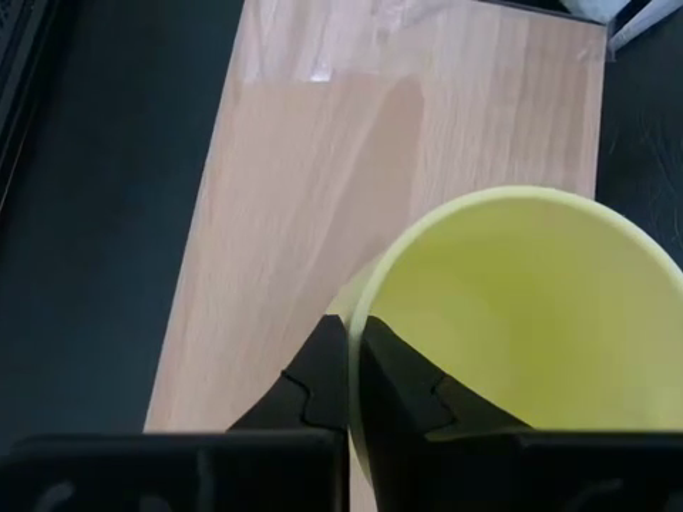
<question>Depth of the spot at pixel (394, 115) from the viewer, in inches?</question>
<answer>9.8 inches.</answer>
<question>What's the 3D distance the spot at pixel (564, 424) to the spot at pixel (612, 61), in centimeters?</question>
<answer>27.4 centimeters.</answer>
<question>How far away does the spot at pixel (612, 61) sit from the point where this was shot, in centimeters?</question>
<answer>31.7 centimeters.</answer>
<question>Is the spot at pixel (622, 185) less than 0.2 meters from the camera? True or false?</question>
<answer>False.</answer>
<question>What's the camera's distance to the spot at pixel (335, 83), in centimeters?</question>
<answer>24.9 centimeters.</answer>
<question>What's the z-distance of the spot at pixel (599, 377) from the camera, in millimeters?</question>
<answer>137 millimeters.</answer>
